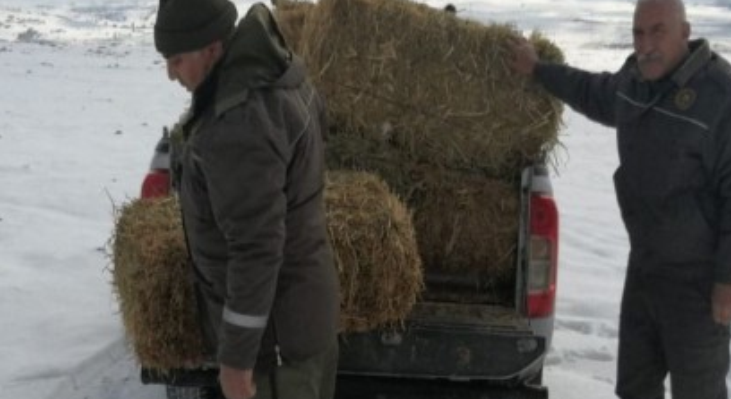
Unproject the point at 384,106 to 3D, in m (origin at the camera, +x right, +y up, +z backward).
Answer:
(0.09, 0.47, -4.25)

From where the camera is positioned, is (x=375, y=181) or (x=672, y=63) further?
(x=375, y=181)

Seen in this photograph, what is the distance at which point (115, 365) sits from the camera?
5.02 metres

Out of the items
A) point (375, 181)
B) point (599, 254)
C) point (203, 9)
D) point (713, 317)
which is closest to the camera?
point (203, 9)

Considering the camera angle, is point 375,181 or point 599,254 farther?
point 599,254

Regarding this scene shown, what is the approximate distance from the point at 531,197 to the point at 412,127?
0.69 m

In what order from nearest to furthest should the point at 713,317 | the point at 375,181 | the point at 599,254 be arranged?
the point at 713,317
the point at 375,181
the point at 599,254

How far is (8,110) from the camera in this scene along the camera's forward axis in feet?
51.8

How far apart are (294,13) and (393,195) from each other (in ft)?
5.58

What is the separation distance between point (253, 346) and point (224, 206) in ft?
1.47

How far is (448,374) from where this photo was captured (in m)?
3.68

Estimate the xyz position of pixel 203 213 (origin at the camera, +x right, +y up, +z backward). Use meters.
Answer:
(-0.50, -0.04, -2.60)

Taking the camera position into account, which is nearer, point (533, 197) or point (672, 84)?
point (672, 84)

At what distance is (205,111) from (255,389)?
91 centimetres

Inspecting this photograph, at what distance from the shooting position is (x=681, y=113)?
3.26m

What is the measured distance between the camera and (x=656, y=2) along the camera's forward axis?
3278mm

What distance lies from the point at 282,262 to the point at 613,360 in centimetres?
357

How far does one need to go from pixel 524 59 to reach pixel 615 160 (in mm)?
9869

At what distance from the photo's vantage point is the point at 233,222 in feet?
7.97

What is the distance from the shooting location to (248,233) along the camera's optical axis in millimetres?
2426

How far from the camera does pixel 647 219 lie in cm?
343

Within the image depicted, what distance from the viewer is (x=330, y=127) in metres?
4.33

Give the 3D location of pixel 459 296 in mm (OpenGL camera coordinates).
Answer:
(477, -492, -4271)
